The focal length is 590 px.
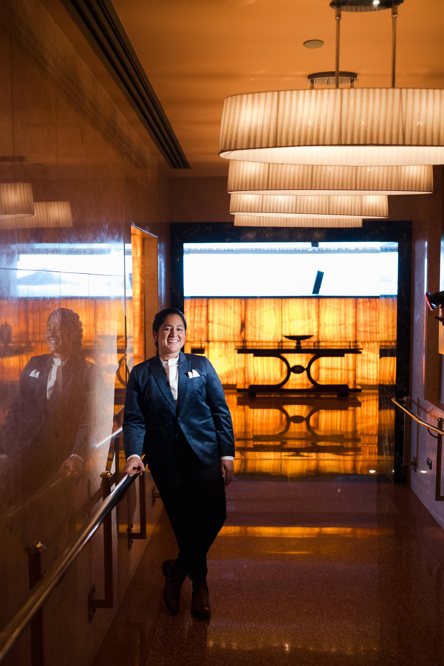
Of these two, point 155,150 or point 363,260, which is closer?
point 155,150

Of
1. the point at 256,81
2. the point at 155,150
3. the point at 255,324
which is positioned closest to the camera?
the point at 256,81

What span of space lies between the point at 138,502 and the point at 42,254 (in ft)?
8.29

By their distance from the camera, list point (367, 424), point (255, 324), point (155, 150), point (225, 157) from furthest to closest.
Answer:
point (255, 324), point (367, 424), point (155, 150), point (225, 157)

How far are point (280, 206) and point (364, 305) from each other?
8.86 meters

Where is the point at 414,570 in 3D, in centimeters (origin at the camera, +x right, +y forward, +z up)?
(134, 408, -165)

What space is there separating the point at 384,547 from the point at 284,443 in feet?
10.7

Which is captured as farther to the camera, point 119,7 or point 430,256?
point 430,256

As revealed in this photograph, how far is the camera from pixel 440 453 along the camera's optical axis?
473 centimetres

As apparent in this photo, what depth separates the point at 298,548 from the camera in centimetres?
446

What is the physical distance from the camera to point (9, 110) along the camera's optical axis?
208 centimetres

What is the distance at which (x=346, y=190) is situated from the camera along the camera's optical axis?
2.53 meters

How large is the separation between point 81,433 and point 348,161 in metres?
1.92

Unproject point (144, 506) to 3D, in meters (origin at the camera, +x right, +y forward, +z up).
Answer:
(-0.52, 3.97, -1.18)

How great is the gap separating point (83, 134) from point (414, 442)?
4.49 metres

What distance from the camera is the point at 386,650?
3100mm

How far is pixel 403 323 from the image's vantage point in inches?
247

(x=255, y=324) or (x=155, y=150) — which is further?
(x=255, y=324)

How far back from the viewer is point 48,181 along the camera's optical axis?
2.54 meters

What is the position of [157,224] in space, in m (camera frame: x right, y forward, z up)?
(-0.65, 5.83, 1.08)

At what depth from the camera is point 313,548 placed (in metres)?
4.46

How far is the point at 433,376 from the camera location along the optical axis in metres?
5.71

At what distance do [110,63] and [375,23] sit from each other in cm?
136
